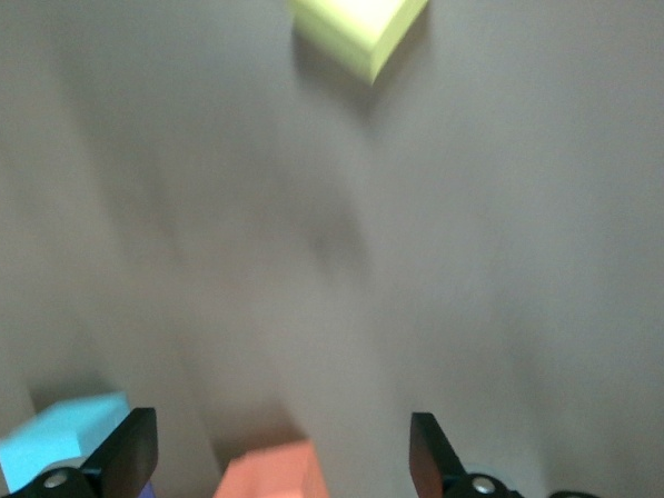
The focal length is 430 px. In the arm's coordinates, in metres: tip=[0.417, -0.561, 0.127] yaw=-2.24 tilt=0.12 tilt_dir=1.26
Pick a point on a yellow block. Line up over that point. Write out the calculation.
Yellow block: at (360, 32)
Where the gripper would land: (318, 337)
Error right in the picture ~ 0.030 m
Error up in the picture ~ 0.173 m
Picture right, in the arm's axes = (cos(yaw), sin(yaw)) = (cos(-2.24), sin(-2.24)) = (-0.620, -0.784)
Picture up, in the arm's axes = (-sin(yaw), cos(yaw)) = (0.784, -0.620)
Move = error right * picture right + error up * picture up = 0.030 * (-0.620, -0.784) + 0.173 * (0.784, -0.620) = (0.117, -0.131) m
Target = tip + move = (0.417, -0.561) + (0.117, -0.131) = (0.534, -0.692) m
Length of the move = sqrt(0.117**2 + (-0.131)**2) = 0.176 m
Lined up before the move (within 0.02 m)? 0.176 >= 0.02, so no
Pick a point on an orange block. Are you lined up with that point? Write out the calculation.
Orange block: at (271, 491)
Where the gripper would land: (318, 337)
Error right in the picture ~ -0.025 m
Error up in the picture ~ -0.083 m
Picture right, in the arm's axes = (cos(yaw), sin(yaw)) = (cos(-2.24), sin(-2.24)) = (-0.620, -0.784)
Picture up, in the arm's axes = (-sin(yaw), cos(yaw)) = (0.784, -0.620)
Move = error right * picture right + error up * picture up = -0.025 * (-0.620, -0.784) + (-0.083) * (0.784, -0.620) = (-0.050, 0.071) m
Target = tip + move = (0.417, -0.561) + (-0.050, 0.071) = (0.367, -0.490) m
Length of the move = sqrt((-0.050)**2 + 0.071**2) = 0.087 m
Lined up (within 0.02 m)? 0.087 >= 0.02, so no
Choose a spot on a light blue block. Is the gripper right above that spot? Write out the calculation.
Light blue block: at (69, 428)
Where the gripper would land: (318, 337)
Error right in the picture ~ -0.159 m
Error up in the picture ~ -0.051 m
Picture right, in the arm's axes = (cos(yaw), sin(yaw)) = (cos(-2.24), sin(-2.24)) = (-0.620, -0.784)
Picture up, in the arm's axes = (-sin(yaw), cos(yaw)) = (0.784, -0.620)
Move = error right * picture right + error up * picture up = -0.159 * (-0.620, -0.784) + (-0.051) * (0.784, -0.620) = (0.059, 0.156) m
Target = tip + move = (0.417, -0.561) + (0.059, 0.156) = (0.476, -0.405) m
Length of the move = sqrt(0.059**2 + 0.156**2) = 0.167 m
Lined up (within 0.02 m)? 0.167 >= 0.02, so no
